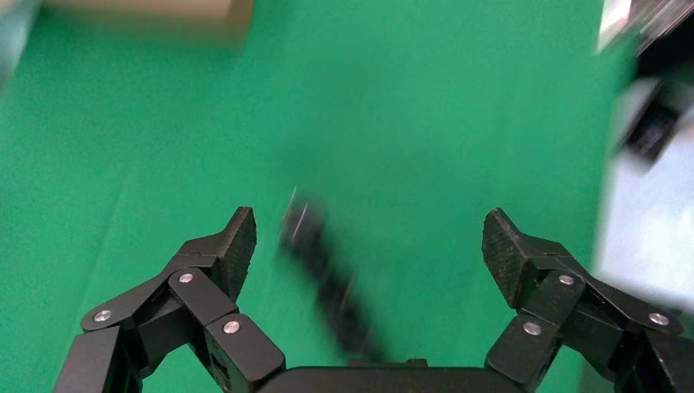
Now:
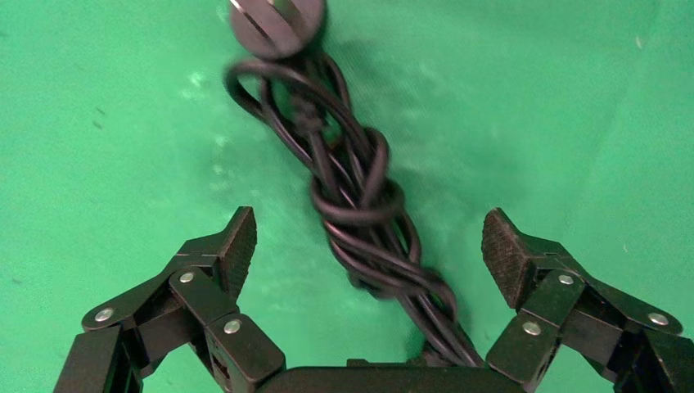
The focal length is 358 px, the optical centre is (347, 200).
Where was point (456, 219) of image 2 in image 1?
[410, 320]
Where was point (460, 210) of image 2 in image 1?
[412, 315]
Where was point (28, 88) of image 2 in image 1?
hidden
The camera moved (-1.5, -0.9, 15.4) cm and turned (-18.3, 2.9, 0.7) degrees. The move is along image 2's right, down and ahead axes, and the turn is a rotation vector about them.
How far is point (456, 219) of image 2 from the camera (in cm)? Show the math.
In image 1: (410, 320)
Lens distortion: small
Without the rotation = (410, 320) rotated by (18.3, -2.9, -0.7) degrees = (389, 200)
Disparity in x = 389 - 456 = -67 px
Pixels from centre = 389 - 347 = 42 px
Depth = (focal length * move right - pixels from centre * move ahead) / disparity = (358 * (-1.5) - 42 * 15.4) / (-67) = (-537 - 646.8) / (-67) = -1183.8 / (-67) = 17.7 cm
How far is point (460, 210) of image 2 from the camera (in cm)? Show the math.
In image 1: (412, 315)
Lens distortion: small
Without the rotation = (412, 315) rotated by (18.3, -2.9, -0.7) degrees = (391, 196)
Disparity in x = 391 - 460 = -69 px
Pixels from centre = 391 - 347 = 44 px
Depth = (focal length * move right - pixels from centre * move ahead) / disparity = (358 * (-1.5) - 44 * 15.4) / (-69) = (-537 - 677.6) / (-69) = -1214.6 / (-69) = 17.6 cm
